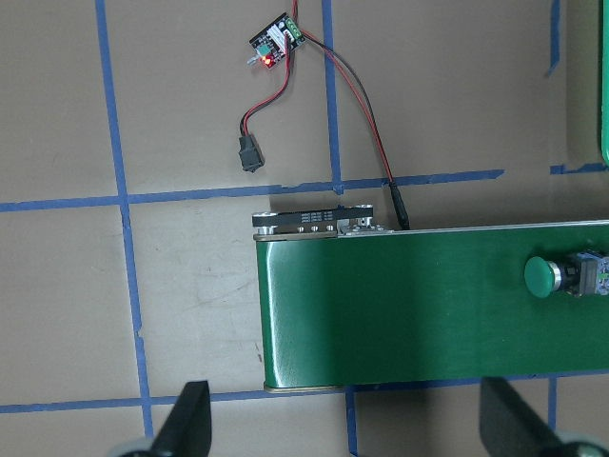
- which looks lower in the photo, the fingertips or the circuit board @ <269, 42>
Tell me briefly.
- The fingertips are lower in the photo.
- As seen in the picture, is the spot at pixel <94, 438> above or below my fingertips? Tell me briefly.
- In the picture, the spot at pixel <94, 438> is below the fingertips.
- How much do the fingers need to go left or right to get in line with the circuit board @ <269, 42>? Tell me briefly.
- Just about 5.5 cm to the left.
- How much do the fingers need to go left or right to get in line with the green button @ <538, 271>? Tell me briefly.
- Just about 20.5 cm to the right.
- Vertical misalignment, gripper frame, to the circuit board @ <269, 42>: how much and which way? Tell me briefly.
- Should be 22.0 cm up.
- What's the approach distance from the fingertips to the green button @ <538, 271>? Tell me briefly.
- Around 26.2 cm forward.
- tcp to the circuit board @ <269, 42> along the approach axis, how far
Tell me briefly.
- It's 33.4 cm.
